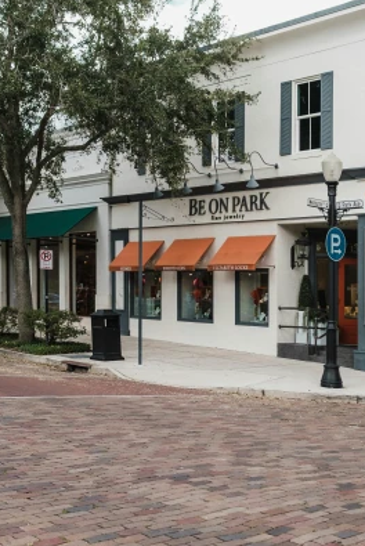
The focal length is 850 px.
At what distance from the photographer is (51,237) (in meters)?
27.5

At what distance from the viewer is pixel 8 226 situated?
3025 cm

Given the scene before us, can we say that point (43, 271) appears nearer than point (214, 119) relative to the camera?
No

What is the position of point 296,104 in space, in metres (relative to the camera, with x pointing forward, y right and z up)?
(21.48, 2.85, 4.18)

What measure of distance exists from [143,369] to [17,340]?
5523 mm

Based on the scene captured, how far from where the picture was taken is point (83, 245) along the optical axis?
28.0m

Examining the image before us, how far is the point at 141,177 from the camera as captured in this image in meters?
25.6

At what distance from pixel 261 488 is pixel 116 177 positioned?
67.4 ft

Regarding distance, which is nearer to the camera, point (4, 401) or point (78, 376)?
point (4, 401)

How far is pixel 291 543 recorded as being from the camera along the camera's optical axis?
5.20m

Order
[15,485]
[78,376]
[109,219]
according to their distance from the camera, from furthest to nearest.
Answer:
[109,219]
[78,376]
[15,485]

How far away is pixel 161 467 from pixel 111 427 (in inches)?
98.4

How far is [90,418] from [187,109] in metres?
12.0

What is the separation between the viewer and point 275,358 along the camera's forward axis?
21048mm

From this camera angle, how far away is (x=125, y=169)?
2628cm

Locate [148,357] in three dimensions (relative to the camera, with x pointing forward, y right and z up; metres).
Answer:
(20.24, -0.81, -2.03)

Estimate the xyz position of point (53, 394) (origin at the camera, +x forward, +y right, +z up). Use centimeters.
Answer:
(1323, -203, -192)

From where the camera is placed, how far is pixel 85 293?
27938 mm

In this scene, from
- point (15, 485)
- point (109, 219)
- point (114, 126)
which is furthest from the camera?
point (109, 219)

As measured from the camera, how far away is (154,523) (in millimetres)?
5630

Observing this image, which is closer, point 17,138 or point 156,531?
point 156,531

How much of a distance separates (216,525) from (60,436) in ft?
12.7

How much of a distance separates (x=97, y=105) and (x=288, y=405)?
28.7 feet
